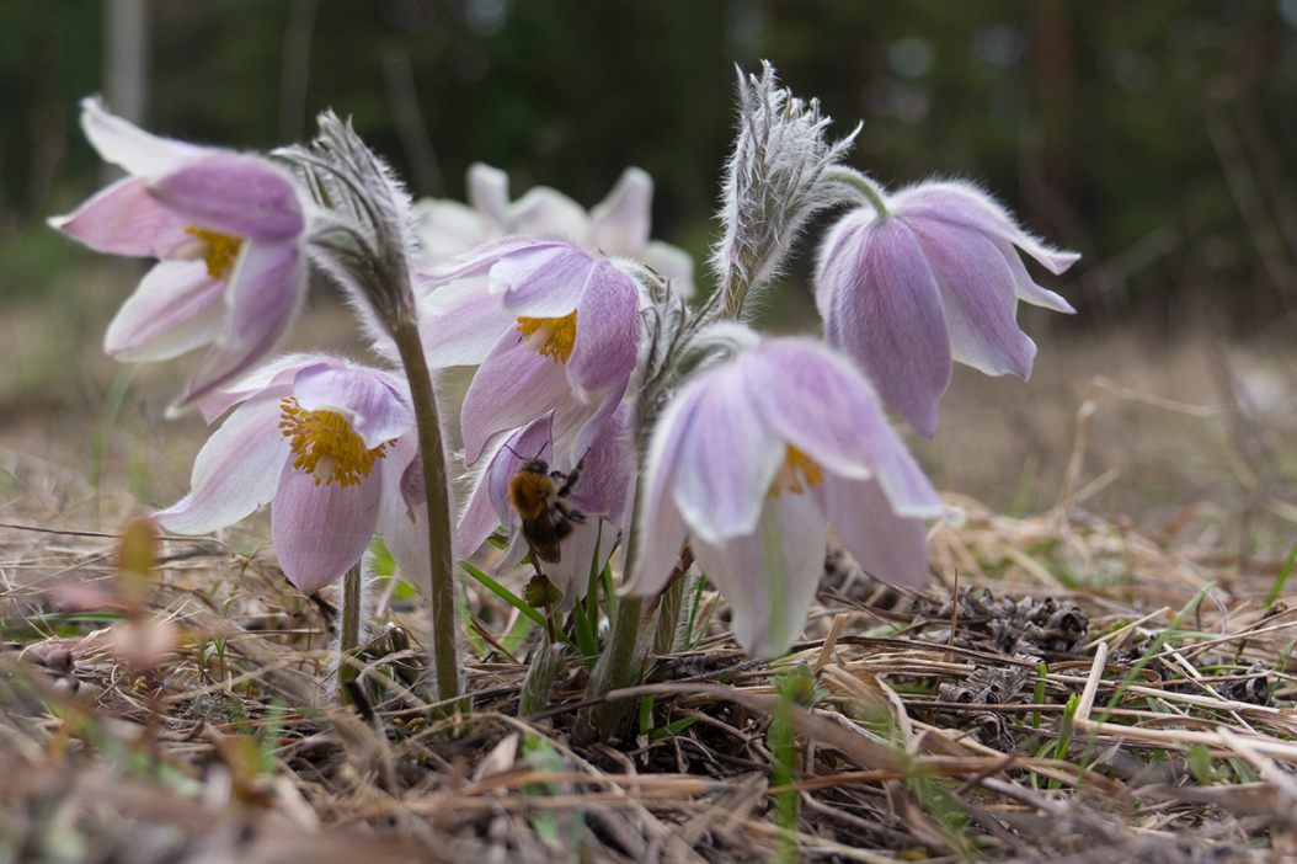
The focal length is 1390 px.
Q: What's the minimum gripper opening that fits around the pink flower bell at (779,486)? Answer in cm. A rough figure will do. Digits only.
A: 4
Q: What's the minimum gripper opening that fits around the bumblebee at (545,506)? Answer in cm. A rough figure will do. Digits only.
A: 1
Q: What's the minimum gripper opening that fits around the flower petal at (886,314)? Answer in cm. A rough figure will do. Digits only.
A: 2
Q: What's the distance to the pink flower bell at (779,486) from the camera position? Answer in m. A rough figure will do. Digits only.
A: 0.19
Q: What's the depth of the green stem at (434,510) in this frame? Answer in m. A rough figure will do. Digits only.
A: 0.20
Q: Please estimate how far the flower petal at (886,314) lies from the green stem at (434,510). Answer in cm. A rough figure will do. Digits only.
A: 8
